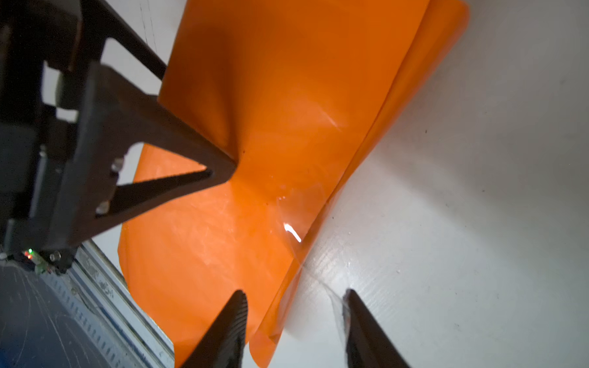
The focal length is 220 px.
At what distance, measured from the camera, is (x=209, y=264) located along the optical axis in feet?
0.52

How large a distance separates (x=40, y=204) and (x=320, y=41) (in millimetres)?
131

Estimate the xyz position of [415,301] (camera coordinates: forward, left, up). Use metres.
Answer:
(0.184, -0.100, -0.091)

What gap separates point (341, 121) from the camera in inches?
4.29

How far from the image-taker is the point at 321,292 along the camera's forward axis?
209mm

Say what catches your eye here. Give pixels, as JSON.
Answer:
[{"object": "clear glossy strip", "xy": [299, 254]}]

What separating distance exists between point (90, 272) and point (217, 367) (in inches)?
14.85

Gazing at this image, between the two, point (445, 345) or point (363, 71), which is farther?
point (445, 345)

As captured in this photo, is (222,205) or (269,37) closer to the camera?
(269,37)

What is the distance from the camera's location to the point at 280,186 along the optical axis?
0.13 metres

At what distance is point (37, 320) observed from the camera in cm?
37.7

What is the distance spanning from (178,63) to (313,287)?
7.83 inches

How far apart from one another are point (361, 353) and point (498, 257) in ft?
0.52

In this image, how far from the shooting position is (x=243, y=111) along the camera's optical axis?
0.13 meters

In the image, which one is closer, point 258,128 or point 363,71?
point 363,71

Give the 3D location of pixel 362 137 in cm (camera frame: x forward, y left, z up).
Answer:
(10.7, -3.4, 2.1)

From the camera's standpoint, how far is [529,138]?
0.482 ft

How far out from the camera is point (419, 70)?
3.75 inches
